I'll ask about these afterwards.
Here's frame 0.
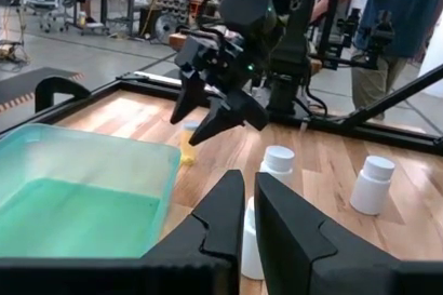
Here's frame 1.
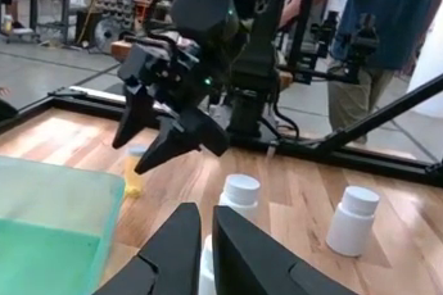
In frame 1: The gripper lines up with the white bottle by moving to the right.
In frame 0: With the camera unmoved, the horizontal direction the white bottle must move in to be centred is left.
